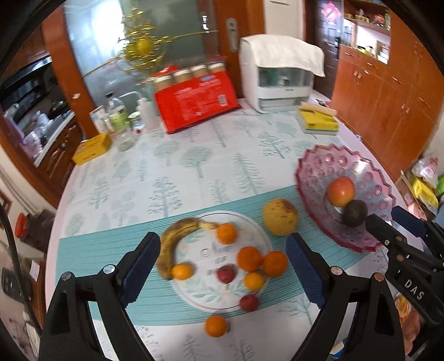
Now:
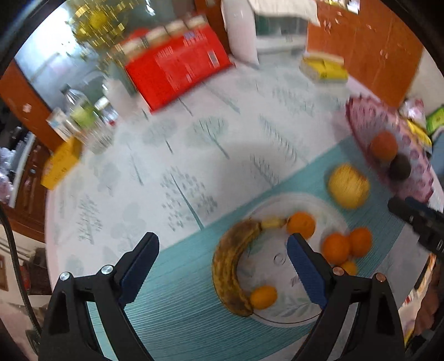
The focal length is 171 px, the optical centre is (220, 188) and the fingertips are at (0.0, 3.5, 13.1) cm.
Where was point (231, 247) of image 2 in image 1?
[173, 230]
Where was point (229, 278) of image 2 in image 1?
[164, 248]
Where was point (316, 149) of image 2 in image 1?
[271, 184]
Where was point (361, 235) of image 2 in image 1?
[277, 257]
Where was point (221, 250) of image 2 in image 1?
[168, 230]
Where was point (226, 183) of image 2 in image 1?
[192, 193]
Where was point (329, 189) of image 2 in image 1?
[263, 215]
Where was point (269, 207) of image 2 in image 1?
[212, 215]
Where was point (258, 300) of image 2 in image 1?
[176, 270]
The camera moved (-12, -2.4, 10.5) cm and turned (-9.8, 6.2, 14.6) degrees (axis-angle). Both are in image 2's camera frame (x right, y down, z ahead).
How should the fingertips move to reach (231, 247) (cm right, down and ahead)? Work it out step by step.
Match in image 1: (173, 230)
Lens distortion: small
Without the rotation = (173, 230) rotated by (9.8, -6.2, -14.6) degrees = (163, 214)
Shift in x = 163 - 231 = -68 px
Pixels from centre = 163 - 220 = -57 px
Depth = (focal length · move right - pixels from centre · move ahead) / shift = (171 · (-12) - (-57) · 10.5) / (-68) = (-2052 - (-598.5)) / (-68) = -1453.5 / (-68) = 21.4 cm
Right of the camera ≈ 1.4 cm
Down from the camera ≈ 7.7 cm
From the fingertips = (right, down, depth) - fingertips = (1.4, 7.7, 21.4) - (0.0, 3.5, 13.1) = (1.4, 4.2, 8.3) cm
Would closing now pinch that exact spot? no
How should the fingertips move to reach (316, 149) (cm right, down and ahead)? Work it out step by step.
Match in image 1: (271, 184)
Lens distortion: too large to triangulate
Depth ≈ 28.1 cm
Right of the camera ≈ 18.0 cm
Down from the camera ≈ -7.4 cm
From the fingertips = (right, down, depth) - fingertips = (18.0, -7.4, 28.1) - (0.0, 3.5, 13.1) = (18.0, -10.9, 15.0) cm
Would closing now pinch that exact spot? no
